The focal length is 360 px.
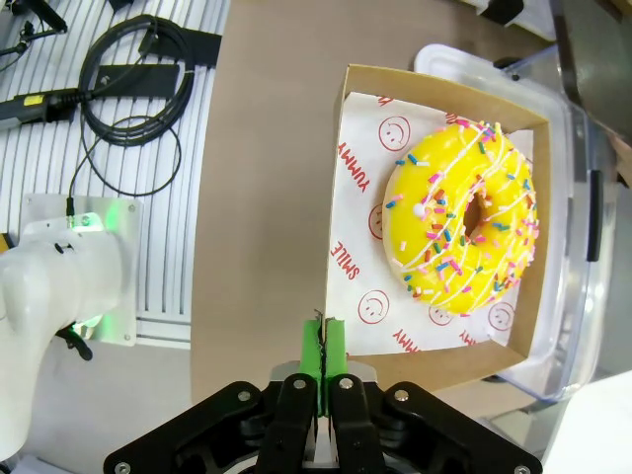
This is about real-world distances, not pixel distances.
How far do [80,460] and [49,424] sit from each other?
8.58 inches

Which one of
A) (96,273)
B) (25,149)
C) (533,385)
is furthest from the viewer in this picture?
(25,149)

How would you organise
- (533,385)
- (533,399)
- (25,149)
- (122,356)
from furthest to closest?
1. (122,356)
2. (533,399)
3. (25,149)
4. (533,385)

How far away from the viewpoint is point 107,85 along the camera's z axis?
18.81 inches

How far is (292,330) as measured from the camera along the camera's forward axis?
17.07 inches

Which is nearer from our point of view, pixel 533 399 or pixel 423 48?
pixel 423 48

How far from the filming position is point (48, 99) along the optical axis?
0.437 meters

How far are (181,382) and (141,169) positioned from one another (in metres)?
0.941

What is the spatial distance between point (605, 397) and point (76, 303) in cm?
104.3

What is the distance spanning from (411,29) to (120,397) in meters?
1.479

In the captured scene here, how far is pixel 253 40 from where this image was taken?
400 millimetres

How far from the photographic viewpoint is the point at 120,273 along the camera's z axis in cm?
49.4

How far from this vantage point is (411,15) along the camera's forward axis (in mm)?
434

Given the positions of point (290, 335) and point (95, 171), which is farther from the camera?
point (95, 171)

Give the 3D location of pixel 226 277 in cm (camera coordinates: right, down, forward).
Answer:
(-10.7, 3.9, 41.6)

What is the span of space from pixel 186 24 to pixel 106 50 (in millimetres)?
150

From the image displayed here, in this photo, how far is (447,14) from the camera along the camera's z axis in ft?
1.458

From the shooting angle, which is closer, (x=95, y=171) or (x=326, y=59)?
(x=326, y=59)

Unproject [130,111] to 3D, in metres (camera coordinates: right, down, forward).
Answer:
(-0.306, -0.221, 0.506)

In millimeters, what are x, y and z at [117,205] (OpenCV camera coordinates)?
(-316, -62, 504)

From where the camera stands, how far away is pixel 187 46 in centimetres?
50.3

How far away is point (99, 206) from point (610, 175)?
2.332 feet

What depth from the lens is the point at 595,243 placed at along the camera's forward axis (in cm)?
27.7
